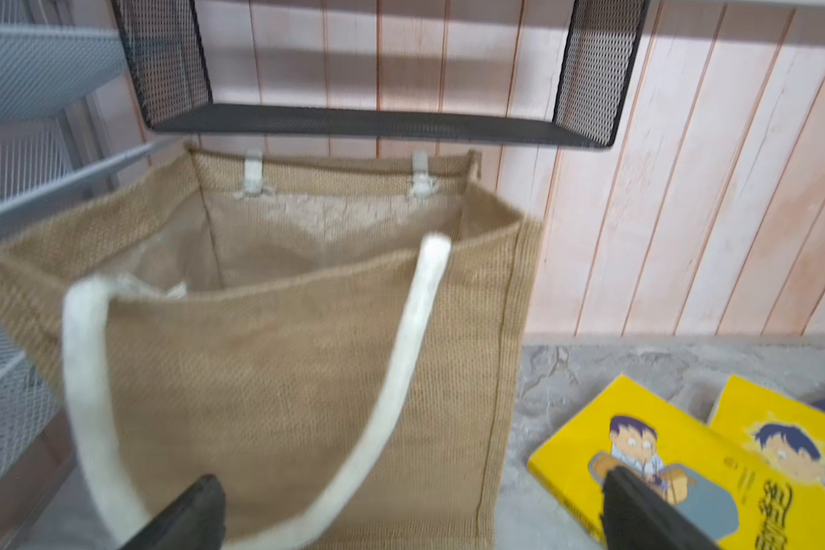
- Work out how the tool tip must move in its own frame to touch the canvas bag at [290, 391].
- 6.2 cm to the left, then 5.1 cm down, then 8.3 cm forward.
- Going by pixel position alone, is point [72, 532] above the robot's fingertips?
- No.
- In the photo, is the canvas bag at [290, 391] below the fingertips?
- No.
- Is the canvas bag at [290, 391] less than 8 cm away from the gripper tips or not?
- No.
